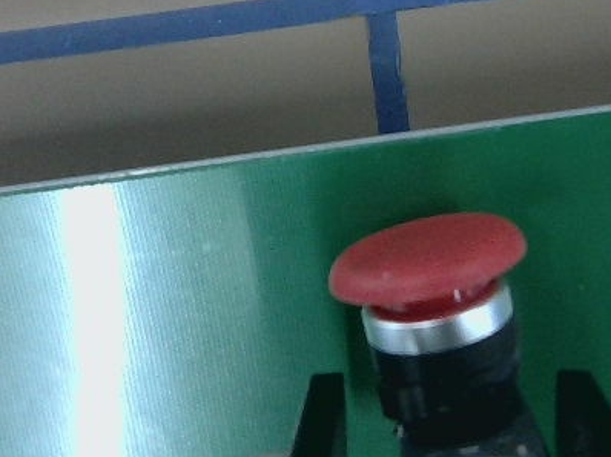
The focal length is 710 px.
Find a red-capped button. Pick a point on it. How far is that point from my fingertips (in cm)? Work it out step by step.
Where the fingertips would meet: pixel (449, 413), depth ≈ 16.0 cm
Red-capped button: pixel (445, 255), depth ≈ 14.2 cm
Forward = object depth − fingertip depth = 14.2 − 16.0 = -1.8 cm
Right of the fingertips ≈ -0.2 cm
Down from the fingertips ≈ -3.8 cm
Straight-line distance = √(forward² + right² + down²) = √((-1.8)² + (-0.2)² + (-3.8)²) = 4.2 cm
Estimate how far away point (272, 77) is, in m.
0.226
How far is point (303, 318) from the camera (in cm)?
16.4
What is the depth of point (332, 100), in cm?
22.7
